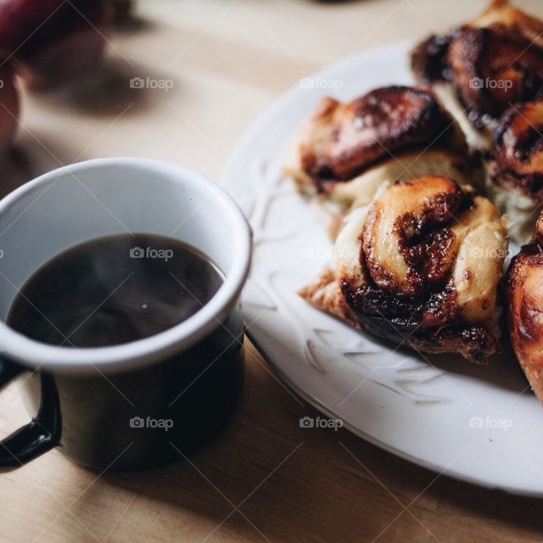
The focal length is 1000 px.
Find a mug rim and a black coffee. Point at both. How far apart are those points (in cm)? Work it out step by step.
Mug rim: pixel (129, 349), depth ≈ 28.1 cm
Black coffee: pixel (114, 292), depth ≈ 32.7 cm
Offset in the image plane ≈ 2.0 cm
Depth offset = 32.7 − 28.1 = 4.6 cm
Straight-line distance = √(offset in the image plane² + depth offset²) = √(2.0² + 4.6²) = 5.0 cm
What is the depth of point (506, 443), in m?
0.325
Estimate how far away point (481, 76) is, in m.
0.424
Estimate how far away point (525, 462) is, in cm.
31.9
